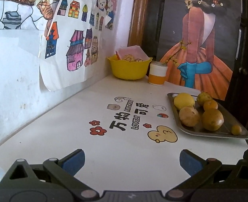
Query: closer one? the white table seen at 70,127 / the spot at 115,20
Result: Of the white table seen at 70,127 and the spot at 115,20, the one in front from the camera's view is the white table seen at 70,127.
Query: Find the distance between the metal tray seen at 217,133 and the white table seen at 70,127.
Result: The white table seen at 70,127 lies at a distance from the metal tray seen at 217,133 of about 31.2 cm.
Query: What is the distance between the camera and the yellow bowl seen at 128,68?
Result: The yellow bowl seen at 128,68 has a depth from the camera of 63.9 cm.
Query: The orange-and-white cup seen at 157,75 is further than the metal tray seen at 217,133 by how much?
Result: The depth of the orange-and-white cup seen at 157,75 minus the depth of the metal tray seen at 217,133 comes out to 38.6 cm.
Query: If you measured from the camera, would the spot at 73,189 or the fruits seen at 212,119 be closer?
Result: Of the spot at 73,189 and the fruits seen at 212,119, the lower depth value goes to the spot at 73,189.
